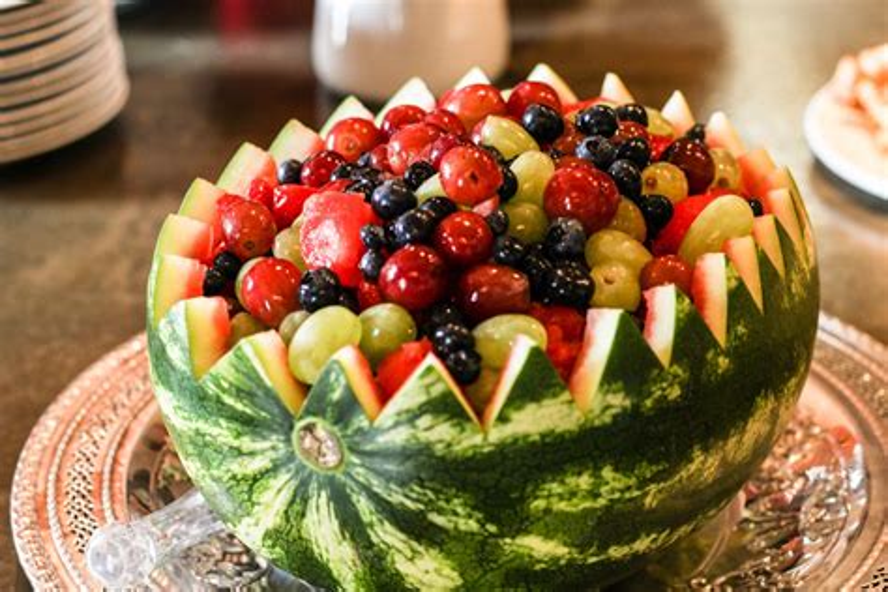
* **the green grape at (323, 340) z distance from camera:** 58.4 cm.
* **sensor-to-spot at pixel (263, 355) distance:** 58.9 cm.
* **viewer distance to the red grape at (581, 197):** 61.2 cm.
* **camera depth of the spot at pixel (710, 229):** 62.7 cm.
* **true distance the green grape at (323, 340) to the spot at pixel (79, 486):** 16.5 cm.
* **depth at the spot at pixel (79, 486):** 70.8 cm.
